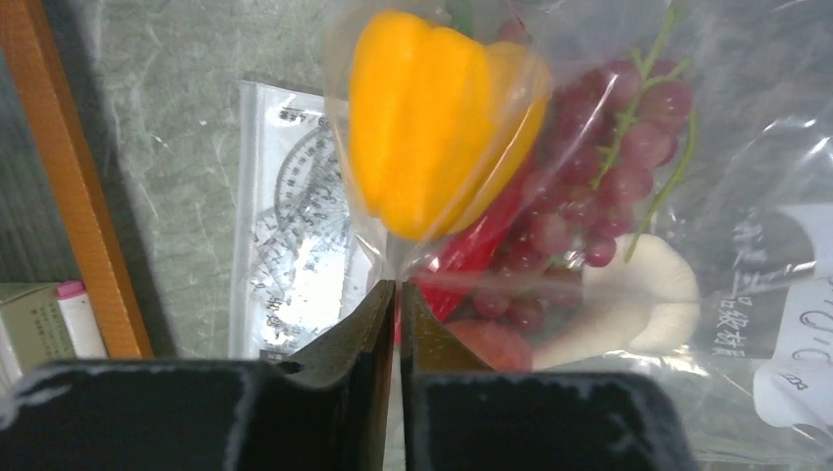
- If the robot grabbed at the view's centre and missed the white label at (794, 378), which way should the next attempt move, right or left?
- Right.
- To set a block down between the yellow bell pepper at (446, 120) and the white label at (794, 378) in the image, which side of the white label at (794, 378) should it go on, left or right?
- Left.
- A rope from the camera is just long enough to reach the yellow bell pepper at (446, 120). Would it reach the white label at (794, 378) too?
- No.
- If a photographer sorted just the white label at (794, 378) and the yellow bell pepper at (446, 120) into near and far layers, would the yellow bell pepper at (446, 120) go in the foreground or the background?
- The foreground.
